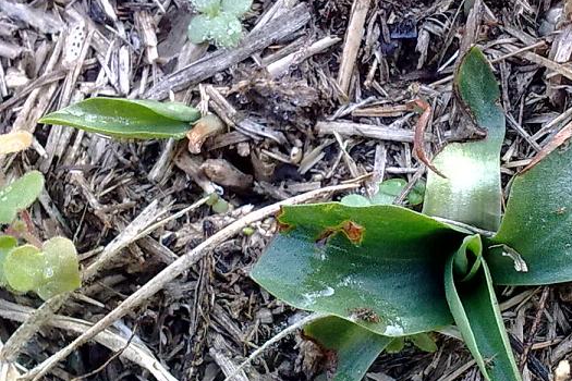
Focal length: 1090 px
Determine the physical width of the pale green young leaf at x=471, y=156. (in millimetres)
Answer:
It's about 10 mm across.
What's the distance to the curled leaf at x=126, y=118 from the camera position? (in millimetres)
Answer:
188 mm or so.
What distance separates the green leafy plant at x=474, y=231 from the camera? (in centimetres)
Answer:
18 cm.
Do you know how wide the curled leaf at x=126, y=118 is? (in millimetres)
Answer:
Around 7 mm, I'd say.
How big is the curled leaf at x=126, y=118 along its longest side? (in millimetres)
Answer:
Roughly 27 mm at its longest.
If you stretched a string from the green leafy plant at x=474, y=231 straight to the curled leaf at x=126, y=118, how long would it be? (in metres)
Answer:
Just about 0.06 m.
